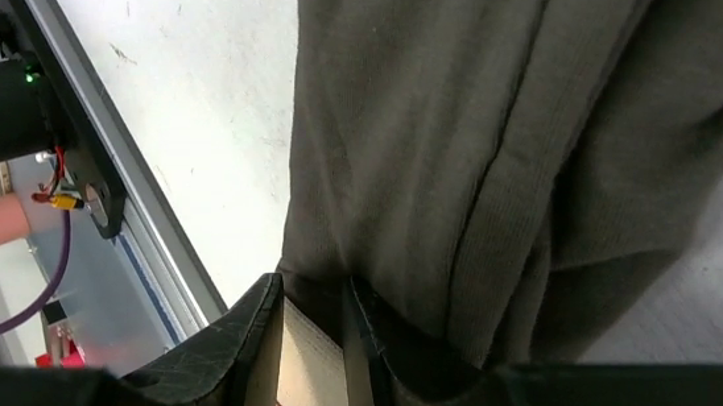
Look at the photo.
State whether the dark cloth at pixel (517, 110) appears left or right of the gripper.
right
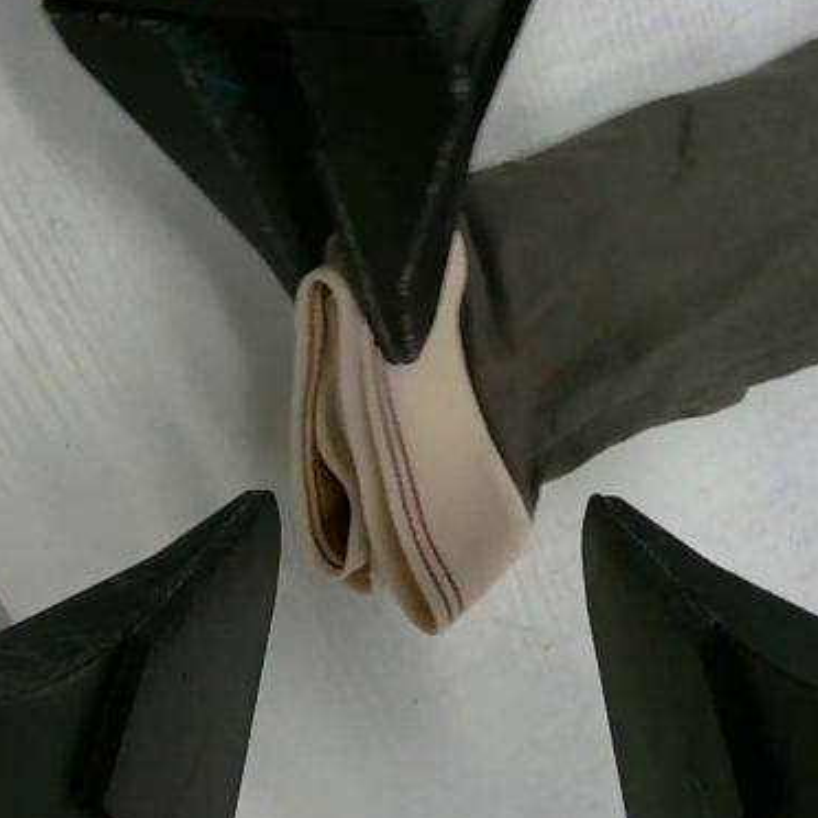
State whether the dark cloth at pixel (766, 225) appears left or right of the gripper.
right
